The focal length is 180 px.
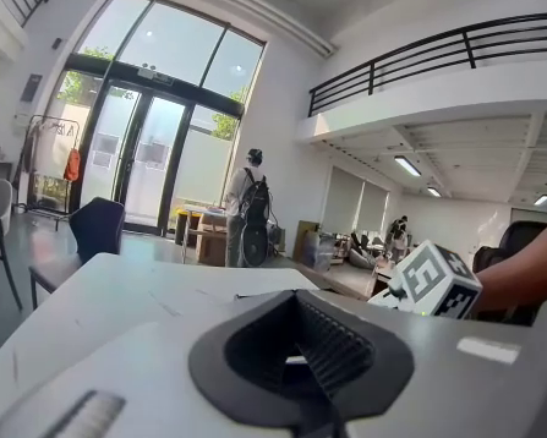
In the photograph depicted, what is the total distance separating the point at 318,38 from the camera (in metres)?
2.978

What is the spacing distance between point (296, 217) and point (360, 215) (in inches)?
99.25

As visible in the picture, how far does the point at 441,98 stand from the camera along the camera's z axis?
4.248 ft

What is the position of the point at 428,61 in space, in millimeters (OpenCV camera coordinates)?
(2128, -2179, 1499)

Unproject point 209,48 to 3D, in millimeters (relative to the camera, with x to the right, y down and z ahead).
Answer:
(-1377, -3335, 2750)

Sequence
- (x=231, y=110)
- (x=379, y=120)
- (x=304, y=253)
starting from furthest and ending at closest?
(x=304, y=253) > (x=231, y=110) > (x=379, y=120)

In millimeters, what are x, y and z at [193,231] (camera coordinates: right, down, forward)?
(-1077, 183, 2454)

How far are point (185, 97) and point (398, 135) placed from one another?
369.8cm

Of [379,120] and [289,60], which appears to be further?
[289,60]

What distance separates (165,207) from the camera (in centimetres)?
311.2

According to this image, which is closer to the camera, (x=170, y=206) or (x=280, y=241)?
(x=170, y=206)

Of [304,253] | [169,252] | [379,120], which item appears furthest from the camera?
[304,253]

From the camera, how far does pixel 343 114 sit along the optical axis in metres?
2.585

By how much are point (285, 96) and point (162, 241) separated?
3760 millimetres

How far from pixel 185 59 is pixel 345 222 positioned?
18.254 feet

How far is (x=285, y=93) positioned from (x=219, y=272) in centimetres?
407.2

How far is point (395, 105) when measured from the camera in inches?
70.80

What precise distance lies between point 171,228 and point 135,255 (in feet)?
3.565

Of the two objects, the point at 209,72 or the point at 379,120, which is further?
the point at 209,72

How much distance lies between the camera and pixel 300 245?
14.298 feet

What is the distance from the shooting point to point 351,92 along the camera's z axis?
9.137 ft

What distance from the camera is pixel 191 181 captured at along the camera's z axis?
10.661 ft

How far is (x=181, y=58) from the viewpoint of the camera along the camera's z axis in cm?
258.9
